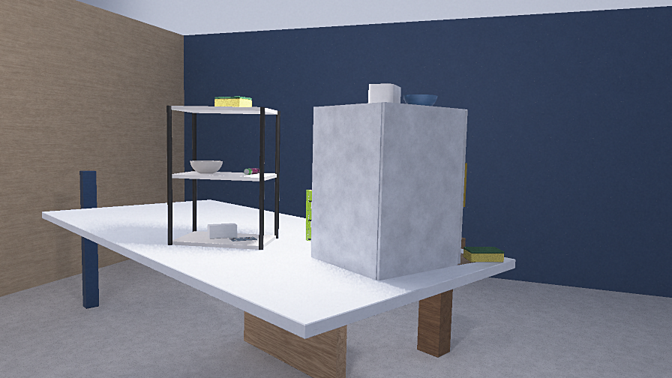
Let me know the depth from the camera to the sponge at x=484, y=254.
1.50 meters.
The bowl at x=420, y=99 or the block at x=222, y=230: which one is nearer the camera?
The bowl.
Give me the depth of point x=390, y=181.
1.27 meters.
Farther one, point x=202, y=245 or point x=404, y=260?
Point x=202, y=245.
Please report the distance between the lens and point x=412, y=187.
1.32 meters.
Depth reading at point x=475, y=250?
1.52 meters.
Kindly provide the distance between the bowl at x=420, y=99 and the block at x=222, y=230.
0.80 meters.
